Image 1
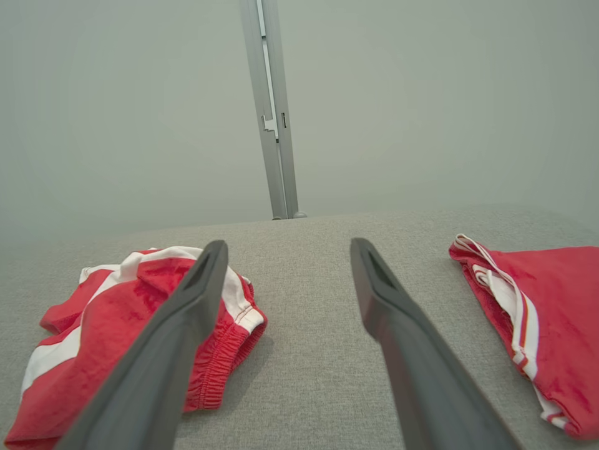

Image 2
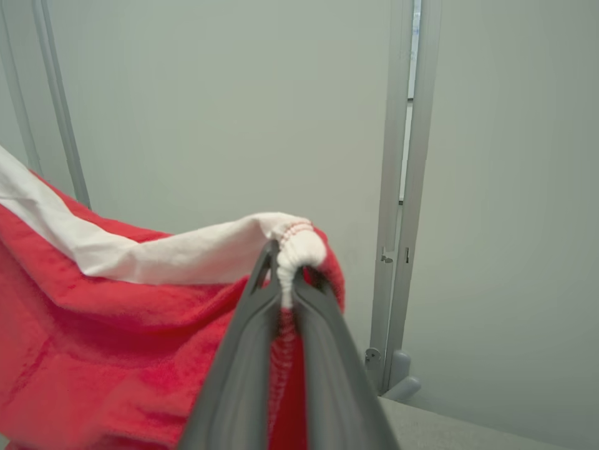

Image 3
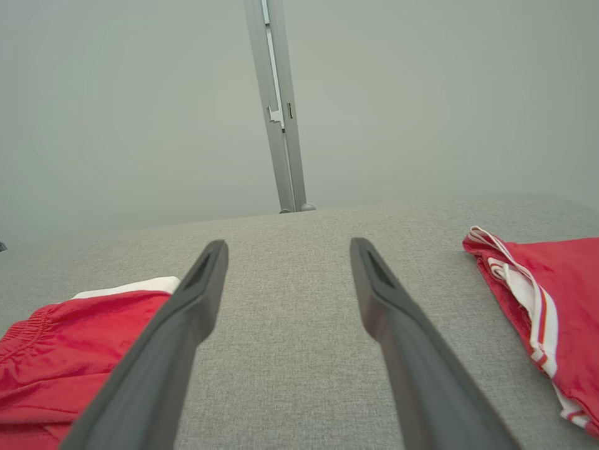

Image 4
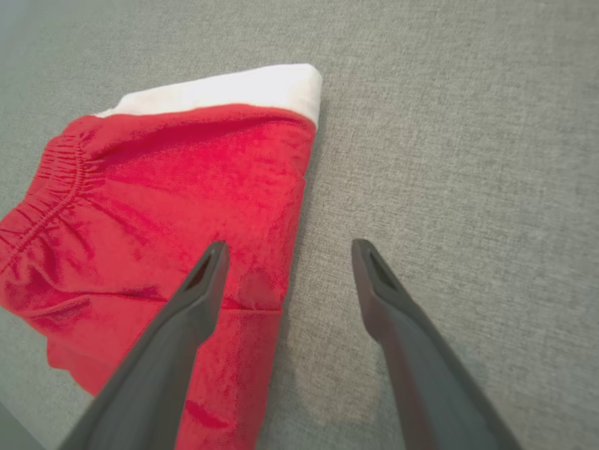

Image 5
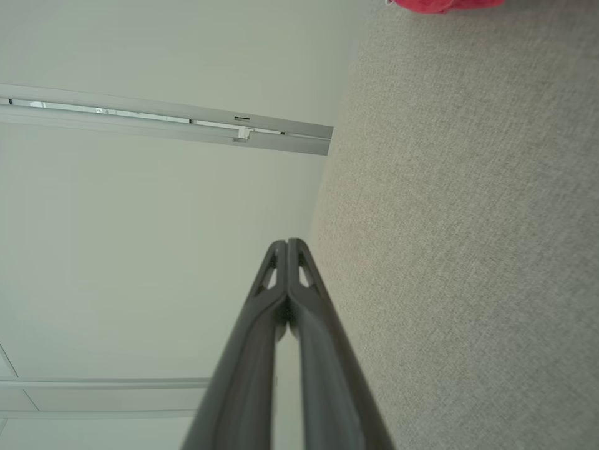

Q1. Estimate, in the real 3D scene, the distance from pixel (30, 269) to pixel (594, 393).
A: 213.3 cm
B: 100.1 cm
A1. B

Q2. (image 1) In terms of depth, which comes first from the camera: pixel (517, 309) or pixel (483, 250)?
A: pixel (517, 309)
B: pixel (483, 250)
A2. A

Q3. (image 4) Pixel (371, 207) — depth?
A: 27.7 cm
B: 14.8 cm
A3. B

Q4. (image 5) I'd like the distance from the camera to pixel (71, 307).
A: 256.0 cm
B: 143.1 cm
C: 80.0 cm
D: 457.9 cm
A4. C

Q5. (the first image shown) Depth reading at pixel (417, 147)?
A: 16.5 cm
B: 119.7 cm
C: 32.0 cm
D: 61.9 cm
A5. D

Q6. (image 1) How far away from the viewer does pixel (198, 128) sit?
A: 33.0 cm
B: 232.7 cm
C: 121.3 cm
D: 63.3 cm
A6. D

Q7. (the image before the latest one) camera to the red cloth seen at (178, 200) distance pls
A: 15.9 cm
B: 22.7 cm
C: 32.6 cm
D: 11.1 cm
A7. A

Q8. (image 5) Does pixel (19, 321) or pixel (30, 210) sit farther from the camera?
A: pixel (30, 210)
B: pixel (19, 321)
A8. B

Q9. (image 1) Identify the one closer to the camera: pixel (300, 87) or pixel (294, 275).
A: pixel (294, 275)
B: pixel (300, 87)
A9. A

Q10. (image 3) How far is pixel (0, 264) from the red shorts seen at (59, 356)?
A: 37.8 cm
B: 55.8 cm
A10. A

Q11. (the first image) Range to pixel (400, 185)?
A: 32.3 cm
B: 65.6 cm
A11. B

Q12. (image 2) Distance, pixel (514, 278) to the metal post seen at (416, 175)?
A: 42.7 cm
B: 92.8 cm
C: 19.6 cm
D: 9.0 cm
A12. C

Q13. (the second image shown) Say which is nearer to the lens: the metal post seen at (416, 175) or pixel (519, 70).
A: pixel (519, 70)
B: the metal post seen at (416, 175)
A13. A

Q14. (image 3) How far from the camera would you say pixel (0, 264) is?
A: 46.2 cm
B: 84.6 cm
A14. A

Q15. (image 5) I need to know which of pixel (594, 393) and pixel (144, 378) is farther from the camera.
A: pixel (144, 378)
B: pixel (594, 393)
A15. A

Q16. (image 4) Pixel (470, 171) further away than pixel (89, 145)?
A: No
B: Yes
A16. A

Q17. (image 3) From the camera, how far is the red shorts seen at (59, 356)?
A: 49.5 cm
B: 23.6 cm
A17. B

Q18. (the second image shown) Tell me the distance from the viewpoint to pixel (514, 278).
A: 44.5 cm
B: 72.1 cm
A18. A

